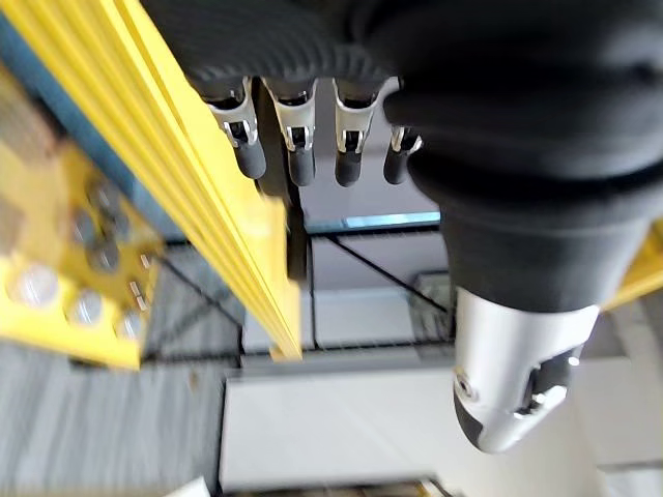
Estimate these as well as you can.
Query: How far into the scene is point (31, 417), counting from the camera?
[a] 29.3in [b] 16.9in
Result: [a]
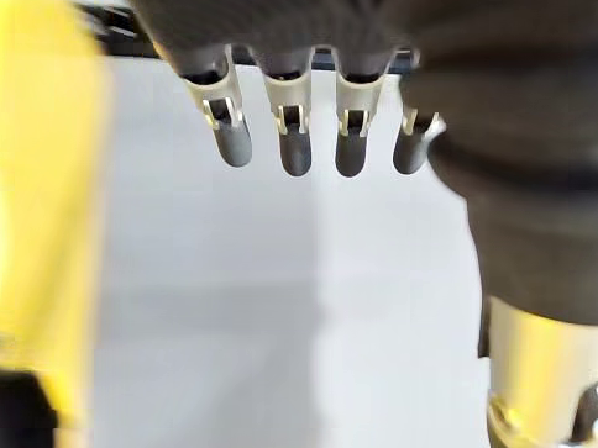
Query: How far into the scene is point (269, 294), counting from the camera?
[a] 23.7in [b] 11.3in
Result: [a]
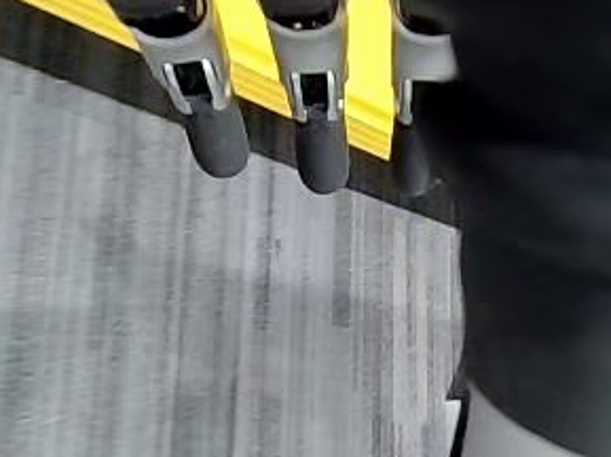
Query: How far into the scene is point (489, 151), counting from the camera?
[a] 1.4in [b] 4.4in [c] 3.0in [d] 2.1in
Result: [d]
